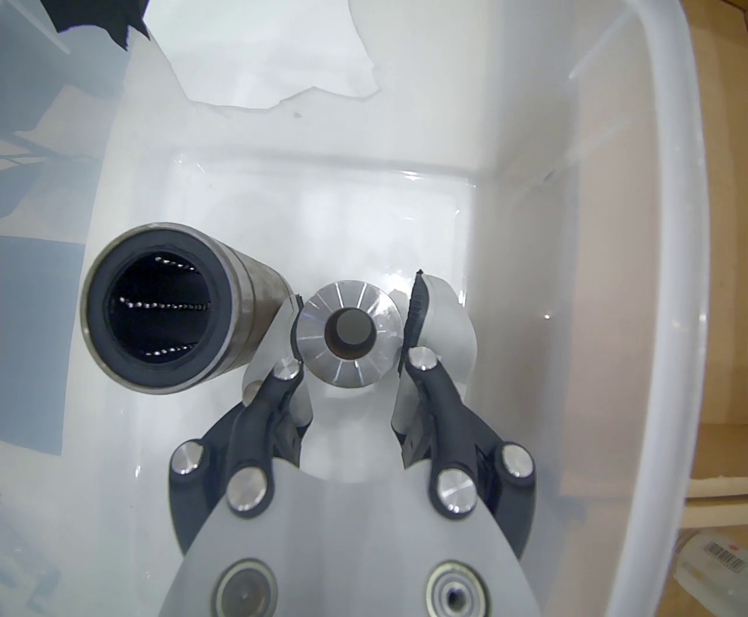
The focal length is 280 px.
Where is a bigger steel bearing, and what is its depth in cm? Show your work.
Pixel: (240, 284)
Edges: (134, 389), (212, 238)
Size in the image = √((212 - 134)² + (389 - 238)²) = 170 px
Real size ≈ 5.0 cm
Distance from the camera = focal length · real size / size in the image = 280 · 5.0 / 170 = 8.2 cm
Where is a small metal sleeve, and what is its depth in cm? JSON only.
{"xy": [327, 358], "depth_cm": 9.7}
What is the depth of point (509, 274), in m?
0.120
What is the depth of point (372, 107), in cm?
11.3
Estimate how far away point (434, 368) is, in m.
0.087
